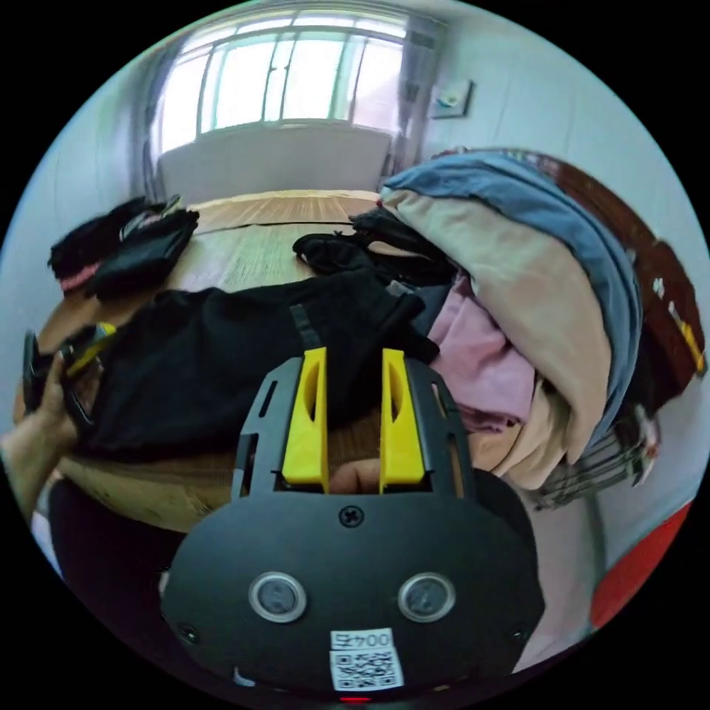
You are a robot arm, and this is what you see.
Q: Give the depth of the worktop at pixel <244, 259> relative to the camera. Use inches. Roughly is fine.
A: 17 in
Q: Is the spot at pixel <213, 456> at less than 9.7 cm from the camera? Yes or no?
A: no
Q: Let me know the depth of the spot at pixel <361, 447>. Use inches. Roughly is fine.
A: 8 in
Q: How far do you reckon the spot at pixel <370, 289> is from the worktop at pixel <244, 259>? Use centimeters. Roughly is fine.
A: 36 cm
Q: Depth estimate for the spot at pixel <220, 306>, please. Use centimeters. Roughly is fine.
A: 28 cm
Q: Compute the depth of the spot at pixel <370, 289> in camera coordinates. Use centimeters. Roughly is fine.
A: 31 cm
